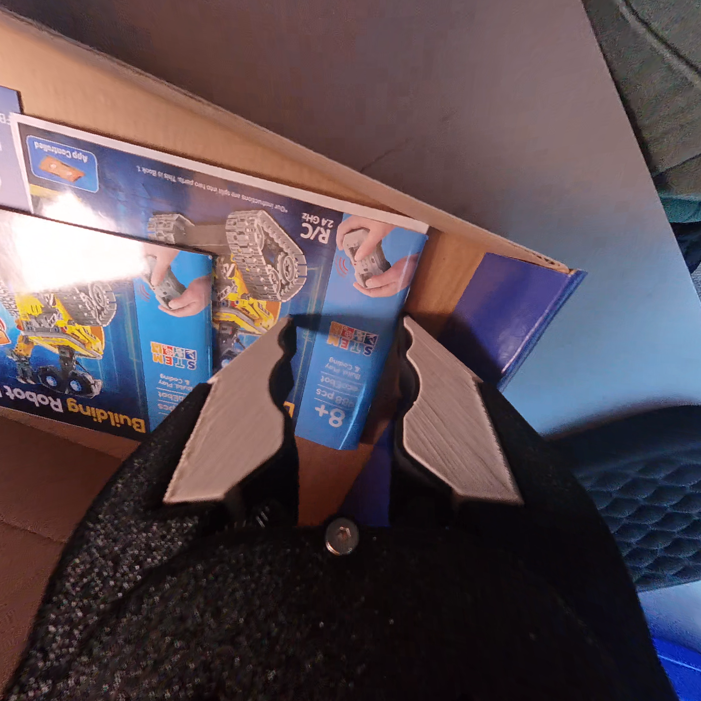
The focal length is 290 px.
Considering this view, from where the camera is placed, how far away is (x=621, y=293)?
0.145m

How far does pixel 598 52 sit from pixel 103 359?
0.870ft

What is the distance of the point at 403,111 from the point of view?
0.411 ft

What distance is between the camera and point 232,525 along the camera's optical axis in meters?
0.063

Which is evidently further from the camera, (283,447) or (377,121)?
(377,121)

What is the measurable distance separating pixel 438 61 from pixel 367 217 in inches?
2.53

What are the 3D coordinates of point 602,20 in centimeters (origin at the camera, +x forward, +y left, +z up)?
(10.9, -9.3, 12.2)

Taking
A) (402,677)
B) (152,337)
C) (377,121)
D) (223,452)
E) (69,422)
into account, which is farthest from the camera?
(69,422)

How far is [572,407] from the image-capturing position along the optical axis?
6.75 inches

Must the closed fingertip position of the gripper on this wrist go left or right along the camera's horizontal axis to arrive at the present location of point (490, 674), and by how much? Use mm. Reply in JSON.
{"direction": "right", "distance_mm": 18}

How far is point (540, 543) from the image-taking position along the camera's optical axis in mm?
55

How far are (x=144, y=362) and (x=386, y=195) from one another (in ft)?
0.498

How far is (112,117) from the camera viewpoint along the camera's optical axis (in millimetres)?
129

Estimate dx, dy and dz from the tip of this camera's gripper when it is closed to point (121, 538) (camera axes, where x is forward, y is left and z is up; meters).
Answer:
(-0.098, 0.043, -0.050)

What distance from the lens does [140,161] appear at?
5.03 inches

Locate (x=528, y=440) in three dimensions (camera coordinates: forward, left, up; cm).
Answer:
(7.5, -4.6, -2.3)

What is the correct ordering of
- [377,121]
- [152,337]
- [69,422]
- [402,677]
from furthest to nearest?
[69,422] > [152,337] > [377,121] > [402,677]

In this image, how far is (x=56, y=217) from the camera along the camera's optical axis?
0.456ft

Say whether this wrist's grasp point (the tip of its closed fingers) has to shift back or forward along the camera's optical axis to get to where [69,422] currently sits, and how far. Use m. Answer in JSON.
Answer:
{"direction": "forward", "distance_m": 0.033}

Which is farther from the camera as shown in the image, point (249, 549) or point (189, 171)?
point (189, 171)

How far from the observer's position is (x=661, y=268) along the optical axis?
139 mm

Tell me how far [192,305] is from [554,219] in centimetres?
17.7

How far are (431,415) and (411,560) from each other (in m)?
0.039

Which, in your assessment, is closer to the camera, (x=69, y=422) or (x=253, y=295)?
(x=253, y=295)

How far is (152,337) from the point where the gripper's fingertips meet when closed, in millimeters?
105

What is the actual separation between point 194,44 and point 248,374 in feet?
0.464

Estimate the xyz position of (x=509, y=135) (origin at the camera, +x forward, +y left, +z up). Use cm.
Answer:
(12.5, -6.8, 9.2)
